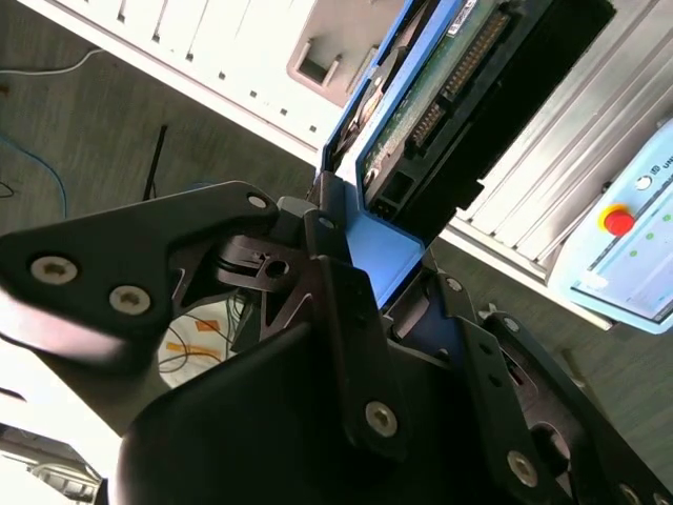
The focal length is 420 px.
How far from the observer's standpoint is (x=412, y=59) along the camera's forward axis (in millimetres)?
150

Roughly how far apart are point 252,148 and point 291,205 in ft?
4.264

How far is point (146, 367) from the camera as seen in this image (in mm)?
70

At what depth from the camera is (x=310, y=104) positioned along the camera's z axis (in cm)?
48.8

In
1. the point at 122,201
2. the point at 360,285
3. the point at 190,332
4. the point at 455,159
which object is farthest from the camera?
the point at 190,332

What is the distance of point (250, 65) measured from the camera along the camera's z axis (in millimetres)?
469

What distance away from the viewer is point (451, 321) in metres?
0.109

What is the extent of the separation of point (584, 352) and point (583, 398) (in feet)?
6.468

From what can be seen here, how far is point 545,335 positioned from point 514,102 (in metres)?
1.843

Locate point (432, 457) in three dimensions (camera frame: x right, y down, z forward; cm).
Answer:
(1.7, 3.6, 7.3)

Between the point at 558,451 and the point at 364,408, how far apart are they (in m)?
0.063

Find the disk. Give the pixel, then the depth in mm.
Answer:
(452,85), 115 mm

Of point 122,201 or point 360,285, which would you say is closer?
point 360,285

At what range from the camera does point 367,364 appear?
2.97 inches

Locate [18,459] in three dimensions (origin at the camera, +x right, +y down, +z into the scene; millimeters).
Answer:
(-666, 440, 867)

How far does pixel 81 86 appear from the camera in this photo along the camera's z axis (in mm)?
1280

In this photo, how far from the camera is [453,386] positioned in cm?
9.1

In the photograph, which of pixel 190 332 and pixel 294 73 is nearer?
pixel 294 73
